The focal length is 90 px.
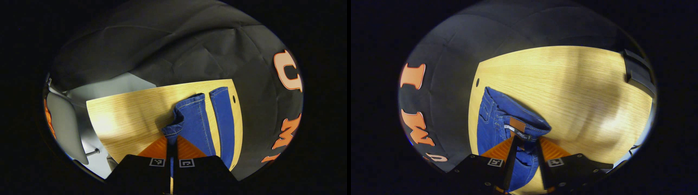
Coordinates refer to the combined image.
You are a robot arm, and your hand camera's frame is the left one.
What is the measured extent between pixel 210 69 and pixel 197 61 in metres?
0.14

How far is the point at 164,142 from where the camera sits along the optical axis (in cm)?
11.2

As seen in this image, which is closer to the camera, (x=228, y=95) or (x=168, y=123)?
(x=168, y=123)

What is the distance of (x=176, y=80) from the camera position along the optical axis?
0.91 metres

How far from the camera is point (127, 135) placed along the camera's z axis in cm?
12.1

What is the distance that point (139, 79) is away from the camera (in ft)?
3.29

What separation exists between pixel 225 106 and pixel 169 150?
0.34 m

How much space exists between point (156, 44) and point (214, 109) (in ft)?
1.78

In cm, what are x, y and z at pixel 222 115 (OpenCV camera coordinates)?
(20.2, 7.7, 30.8)

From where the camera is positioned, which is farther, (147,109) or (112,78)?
(112,78)

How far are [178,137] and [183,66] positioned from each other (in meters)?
0.75

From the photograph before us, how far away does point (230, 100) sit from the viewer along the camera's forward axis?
1.406 ft

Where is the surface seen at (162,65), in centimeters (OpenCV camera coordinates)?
(-10.8, -38.3, 80.8)

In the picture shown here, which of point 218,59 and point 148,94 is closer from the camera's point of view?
point 148,94

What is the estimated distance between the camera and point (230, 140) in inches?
13.05

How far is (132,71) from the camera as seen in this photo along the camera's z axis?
3.000ft

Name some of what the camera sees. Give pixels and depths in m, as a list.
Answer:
- wooden table (127, 119): 0.129 m

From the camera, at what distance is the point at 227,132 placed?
321mm
